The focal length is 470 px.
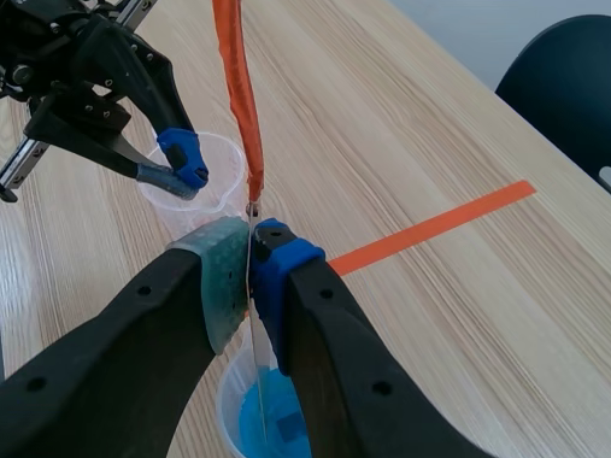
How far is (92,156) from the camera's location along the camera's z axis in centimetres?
24.1

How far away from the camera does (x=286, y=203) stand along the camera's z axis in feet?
1.64

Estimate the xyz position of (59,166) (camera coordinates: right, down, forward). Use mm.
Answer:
(-289, -73, 545)

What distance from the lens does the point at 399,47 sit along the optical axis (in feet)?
2.14

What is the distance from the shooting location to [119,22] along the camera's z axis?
242 mm

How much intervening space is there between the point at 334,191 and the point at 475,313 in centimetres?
18.8

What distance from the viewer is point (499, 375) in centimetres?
38.9

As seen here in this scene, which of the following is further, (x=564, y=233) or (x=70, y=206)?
(x=70, y=206)

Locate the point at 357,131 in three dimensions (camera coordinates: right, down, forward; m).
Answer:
(0.061, -0.115, 0.559)

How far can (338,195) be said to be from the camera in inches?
19.85

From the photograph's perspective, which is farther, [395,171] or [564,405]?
[395,171]

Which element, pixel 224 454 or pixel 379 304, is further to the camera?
pixel 379 304

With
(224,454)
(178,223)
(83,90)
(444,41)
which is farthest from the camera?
(444,41)

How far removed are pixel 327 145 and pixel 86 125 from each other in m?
0.34

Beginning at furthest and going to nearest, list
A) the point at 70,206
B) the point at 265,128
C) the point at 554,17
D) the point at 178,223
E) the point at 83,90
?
1. the point at 554,17
2. the point at 265,128
3. the point at 70,206
4. the point at 178,223
5. the point at 83,90

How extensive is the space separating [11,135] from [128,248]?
257 millimetres

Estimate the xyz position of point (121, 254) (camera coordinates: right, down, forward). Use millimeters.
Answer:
(-186, 26, 471)

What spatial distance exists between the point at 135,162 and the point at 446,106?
1.449 ft

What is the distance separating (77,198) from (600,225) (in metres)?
0.55

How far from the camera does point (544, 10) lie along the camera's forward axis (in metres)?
0.98

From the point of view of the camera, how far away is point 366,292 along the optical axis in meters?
0.44

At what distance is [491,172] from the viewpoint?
20.25 inches

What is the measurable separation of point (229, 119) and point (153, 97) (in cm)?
35.5
